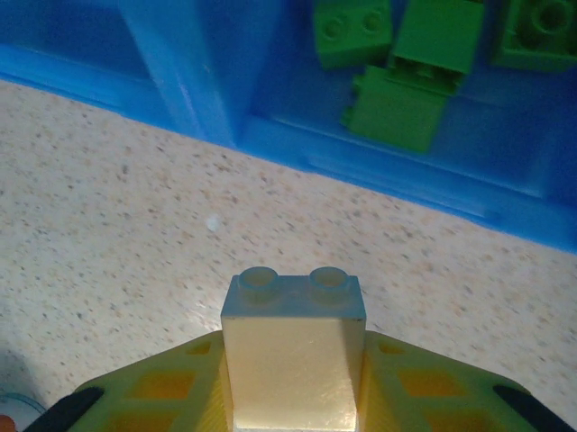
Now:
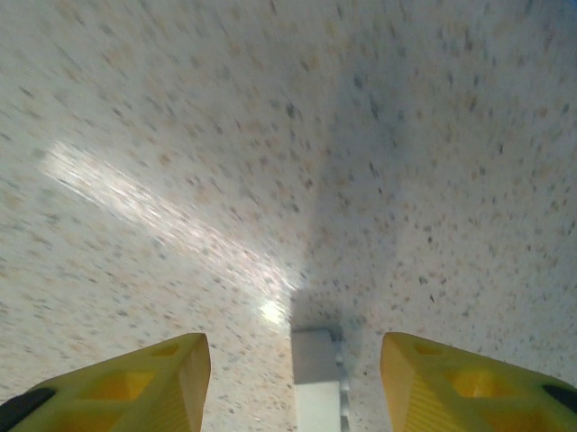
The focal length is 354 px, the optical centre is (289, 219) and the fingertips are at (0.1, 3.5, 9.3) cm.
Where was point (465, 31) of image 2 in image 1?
[403, 229]
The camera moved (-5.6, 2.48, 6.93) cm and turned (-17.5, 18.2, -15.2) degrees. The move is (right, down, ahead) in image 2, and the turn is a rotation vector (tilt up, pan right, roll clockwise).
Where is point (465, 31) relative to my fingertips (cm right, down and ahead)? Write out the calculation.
Same point in image 1: (403, 229)
Lens distortion: small
Without the rotation = (403, 229) rotated by (17.5, -18.2, 15.2) degrees = (297, 136)
Parallax in x = 297 - 465 = -168 px
Pixels from centre = 297 - 289 = 8 px
Depth = (focal length * move right - pixels from centre * move ahead) / parallax = (354 * (-5.6) - 8 * 6.93) / (-168) = (-1982.4 - 55.44) / (-168) = -2037.84 / (-168) = 12.1 cm
Right of the camera = (x - centre x) * depth / focal length = (465 - 289) * 12.1 / 354 = 6.0 cm
Down from the camera = (y - centre y) * depth / focal length = (31 - 219) * 12.1 / 354 = -6.4 cm
Offset = (right, down, depth) - fingertips = (6.0, -6.4, 12.1) - (0.1, 3.5, 9.3) = (5.9, -9.9, 2.8) cm
Would closing now pinch that exact spot? no
